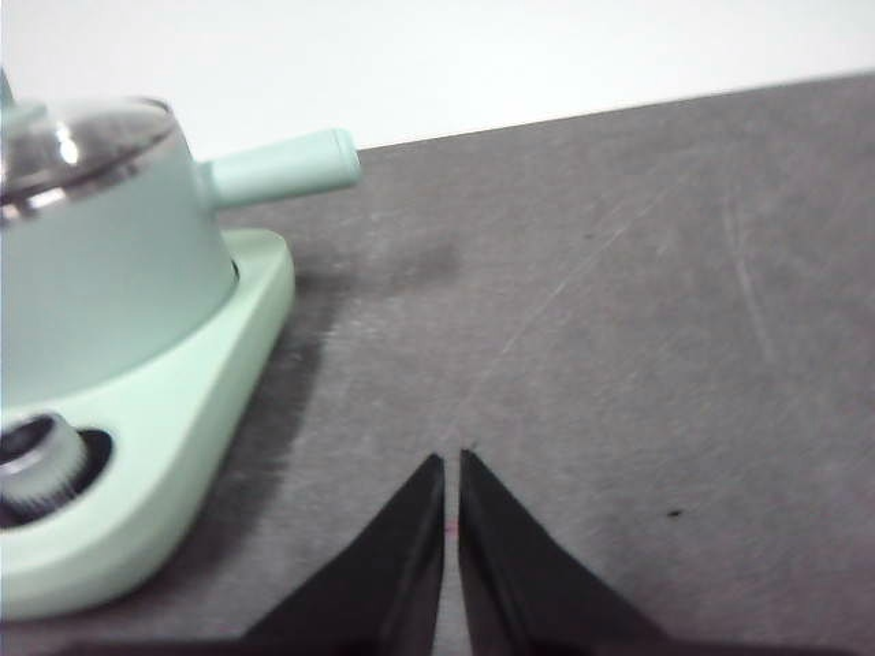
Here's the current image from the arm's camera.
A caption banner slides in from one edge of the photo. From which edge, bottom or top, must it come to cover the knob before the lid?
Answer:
Bottom
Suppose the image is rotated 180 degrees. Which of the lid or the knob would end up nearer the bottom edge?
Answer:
The lid
